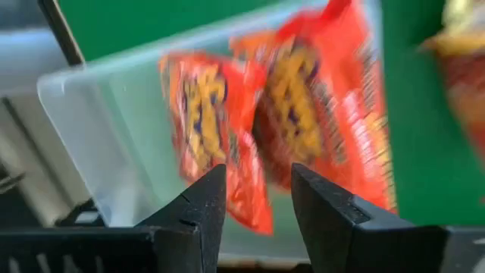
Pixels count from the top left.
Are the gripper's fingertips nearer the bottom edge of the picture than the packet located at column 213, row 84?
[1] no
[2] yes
2
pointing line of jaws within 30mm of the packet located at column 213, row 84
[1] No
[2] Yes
1
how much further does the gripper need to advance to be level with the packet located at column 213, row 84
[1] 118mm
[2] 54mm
2
